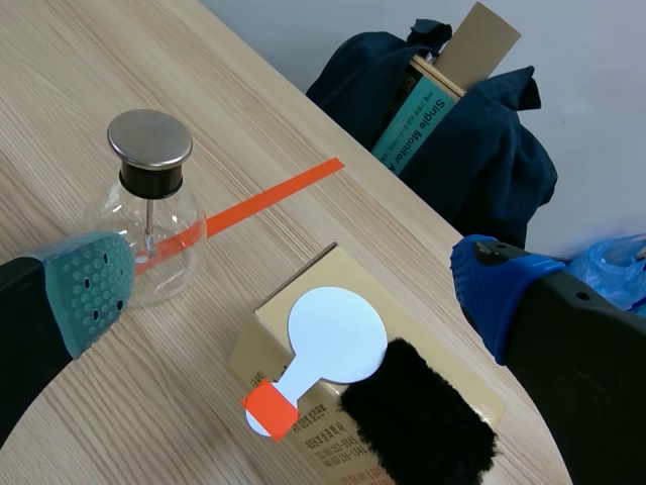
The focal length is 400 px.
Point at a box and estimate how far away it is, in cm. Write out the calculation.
Location: (429, 90)
Opposite edges: (411, 62), (455, 102)
Span in the image = √((455 - 411)² + (102 - 62)²) = 59 px
True span ≈ 8.9 cm
Depth = focal length × true span / span in the image = 400 × 8.9 / 59 = 60.3 cm
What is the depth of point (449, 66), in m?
0.58
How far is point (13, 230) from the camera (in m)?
0.33
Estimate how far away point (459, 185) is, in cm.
58.7
